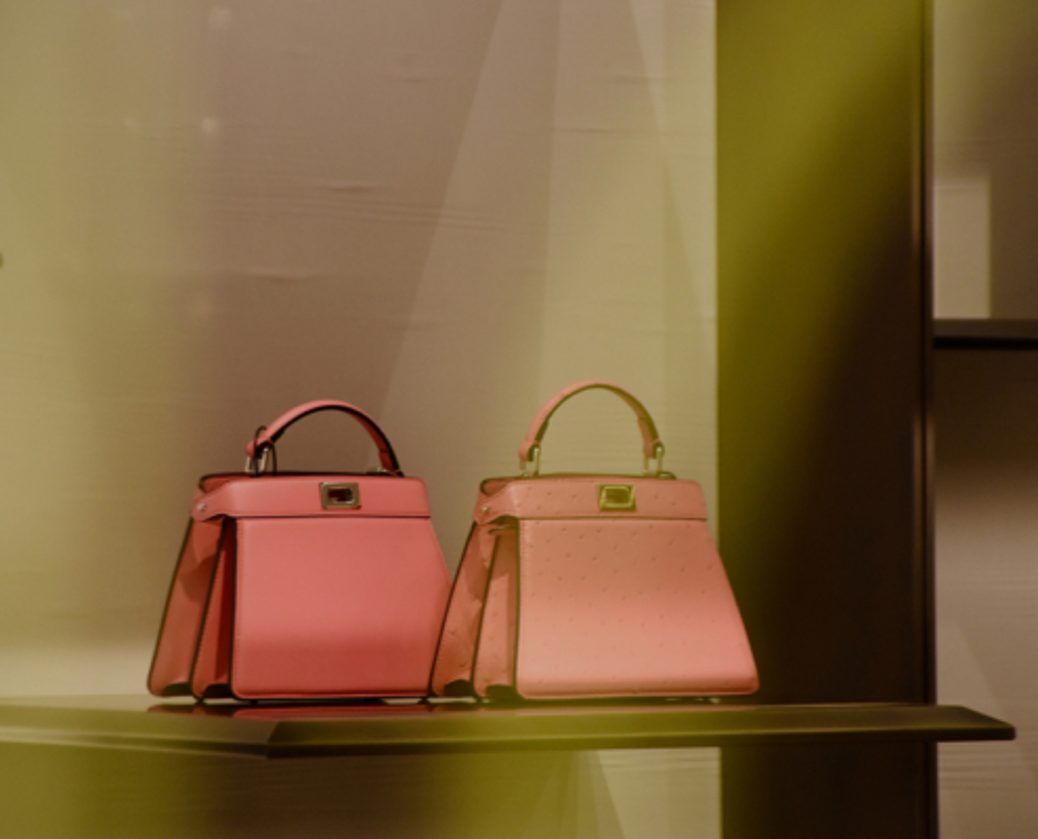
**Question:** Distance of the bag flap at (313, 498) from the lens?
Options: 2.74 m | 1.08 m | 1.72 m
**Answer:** 1.08 m

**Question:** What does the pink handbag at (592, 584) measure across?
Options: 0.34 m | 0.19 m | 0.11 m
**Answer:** 0.19 m

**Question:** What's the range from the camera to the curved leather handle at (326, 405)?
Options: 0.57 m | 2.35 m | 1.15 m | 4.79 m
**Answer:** 1.15 m

